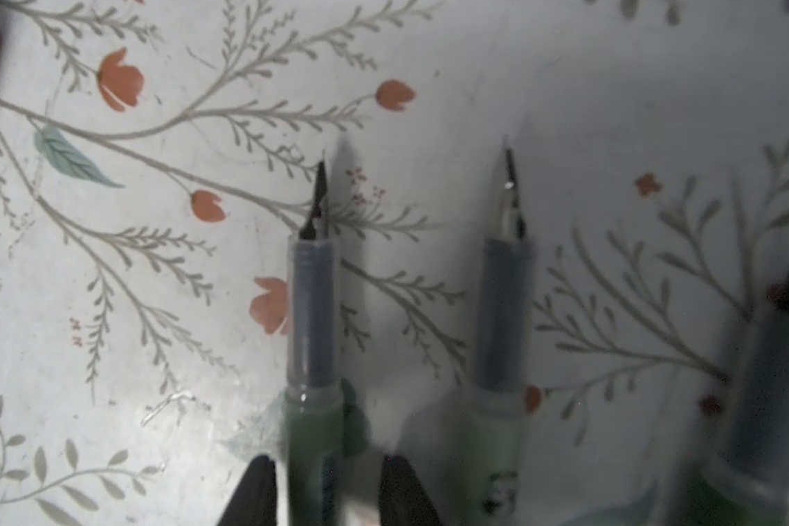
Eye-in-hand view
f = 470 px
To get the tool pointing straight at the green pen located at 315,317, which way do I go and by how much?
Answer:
0.5 cm to the left, then 3.1 cm up
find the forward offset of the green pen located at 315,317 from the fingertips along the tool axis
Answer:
roughly 1.1 cm
